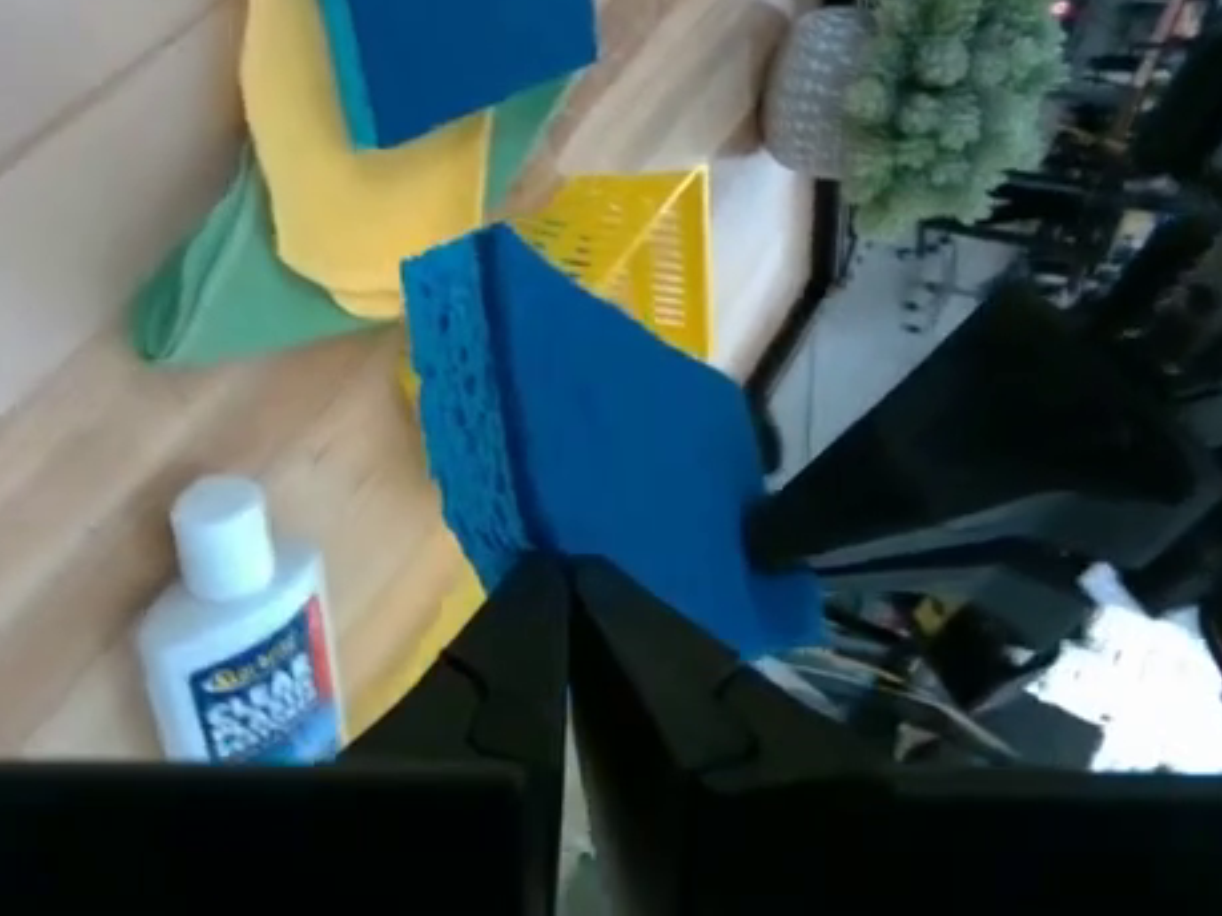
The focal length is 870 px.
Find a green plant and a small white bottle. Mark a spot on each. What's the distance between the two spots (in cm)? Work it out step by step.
Green plant: at (959, 73), depth ≈ 42.2 cm
Small white bottle: at (232, 637), depth ≈ 25.4 cm
Difference across the image ≈ 38.7 cm
Depth difference = 42.2 − 25.4 = 16.8 cm
Distance = √(difference across the image² + depth difference²) = √(38.7² + 16.8²) = 42.2 cm
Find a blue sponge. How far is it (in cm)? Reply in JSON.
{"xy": [459, 27], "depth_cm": 25.4}
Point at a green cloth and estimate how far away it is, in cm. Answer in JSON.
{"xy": [227, 307], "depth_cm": 22.8}
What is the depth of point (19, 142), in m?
0.189
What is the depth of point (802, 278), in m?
0.698
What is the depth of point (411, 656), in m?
0.404
